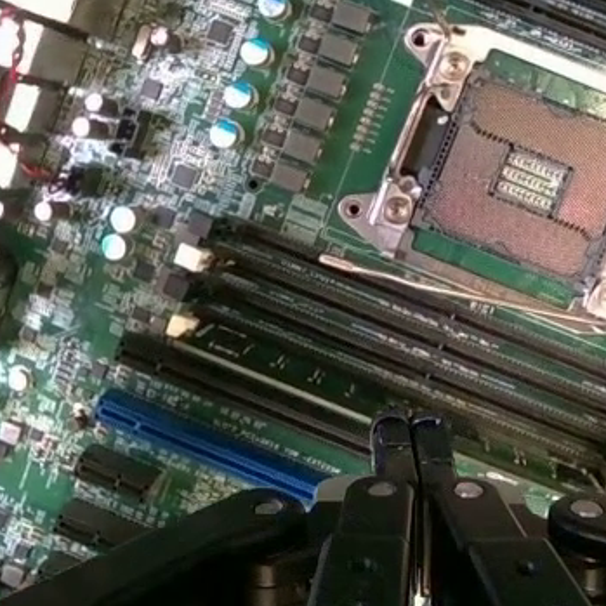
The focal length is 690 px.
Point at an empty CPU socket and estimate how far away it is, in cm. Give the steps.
Location: (535, 177)
Opposite edges: (502, 256), (561, 104)
Size in pixels = sqrt((561 - 502)^2 + (256 - 104)^2) = 163 px
True size ≈ 4.9 cm
Distance from the camera = focal length * true size / size in pixels = 690 * 4.9 / 163 = 20.7 cm
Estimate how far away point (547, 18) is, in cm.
20.1
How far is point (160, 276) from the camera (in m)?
0.22
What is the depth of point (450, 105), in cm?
20.8
